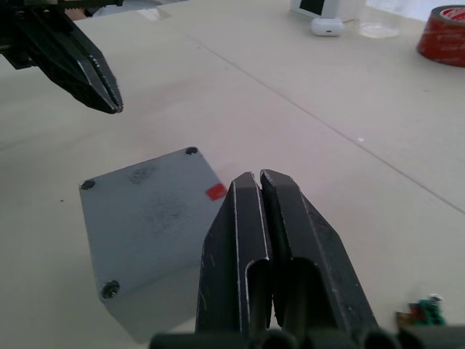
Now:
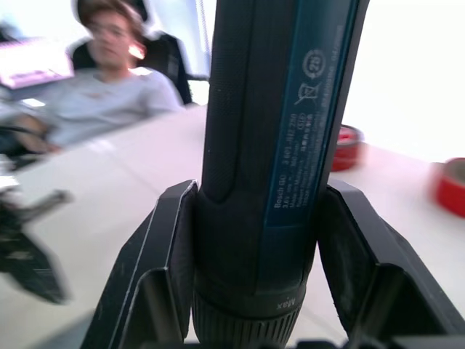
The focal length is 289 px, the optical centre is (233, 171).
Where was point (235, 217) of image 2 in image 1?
moved
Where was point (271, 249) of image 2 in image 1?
moved
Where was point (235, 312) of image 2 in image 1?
moved
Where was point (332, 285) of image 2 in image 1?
on the gripper
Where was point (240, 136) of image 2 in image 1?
moved
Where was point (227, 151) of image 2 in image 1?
moved
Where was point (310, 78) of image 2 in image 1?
moved
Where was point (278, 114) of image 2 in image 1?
moved
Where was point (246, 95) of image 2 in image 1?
moved
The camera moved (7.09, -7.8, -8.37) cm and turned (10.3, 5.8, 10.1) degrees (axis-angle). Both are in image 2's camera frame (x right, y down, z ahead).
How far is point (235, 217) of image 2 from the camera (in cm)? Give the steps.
Match in image 1: it moved, so can't triangulate
Estimated depth ~ 7.3 cm
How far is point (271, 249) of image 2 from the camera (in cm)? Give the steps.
Match in image 1: it moved, so can't triangulate
Estimated depth ~ 7.5 cm
